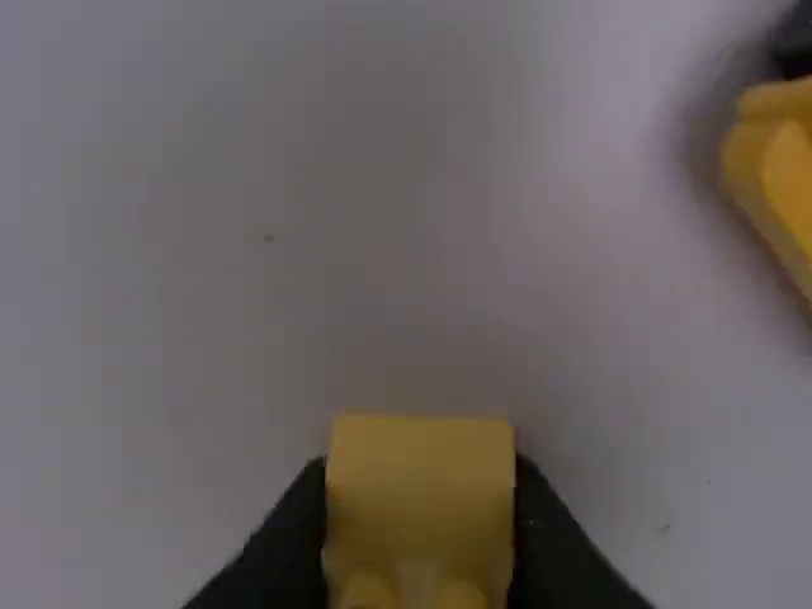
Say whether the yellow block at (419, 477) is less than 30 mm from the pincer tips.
yes
